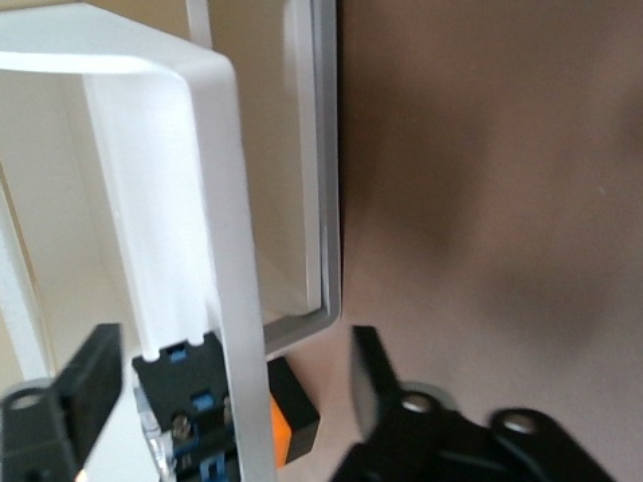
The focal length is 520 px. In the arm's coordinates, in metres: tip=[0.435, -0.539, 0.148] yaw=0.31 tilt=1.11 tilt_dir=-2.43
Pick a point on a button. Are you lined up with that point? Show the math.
Button: at (189, 411)
Where the gripper would land, going straight down: (546, 231)
Gap right in the picture ≈ -0.003 m
Gap up in the picture ≈ -0.017 m
Picture right, in the arm's axes = (cos(yaw), sin(yaw)) = (cos(0.31), sin(0.31)) = (0.952, 0.305)
Picture up, in the arm's axes = (-sin(yaw), cos(yaw)) = (-0.305, 0.952)
Move = gap right × picture right + gap up × picture up = -0.003 × (0.952, 0.305) + (-0.017) × (-0.305, 0.952) = (0.002, -0.017) m
Target = tip + move = (0.435, -0.539) + (0.002, -0.017) = (0.437, -0.556) m
Distance to move = √(0.002² + (-0.017)²) = 0.017 m
Lined up (within 0.02 m)? 0.017 < 0.02, so yes
